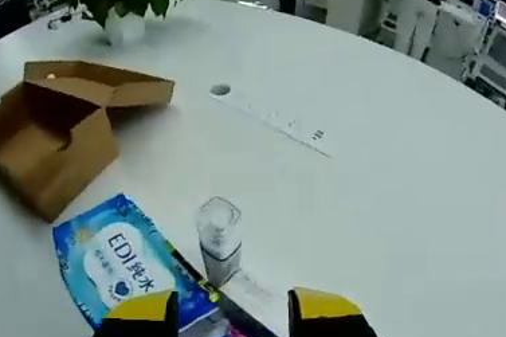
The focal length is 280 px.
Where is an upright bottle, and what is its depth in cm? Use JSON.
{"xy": [219, 235], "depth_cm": 19.9}
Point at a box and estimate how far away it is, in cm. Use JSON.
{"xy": [54, 140], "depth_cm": 44.1}
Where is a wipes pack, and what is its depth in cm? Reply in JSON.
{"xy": [124, 261], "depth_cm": 25.7}
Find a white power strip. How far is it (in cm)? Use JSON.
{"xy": [274, 121], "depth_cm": 46.5}
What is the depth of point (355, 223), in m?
0.33
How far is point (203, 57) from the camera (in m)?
0.65
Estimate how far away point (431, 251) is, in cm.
28.8
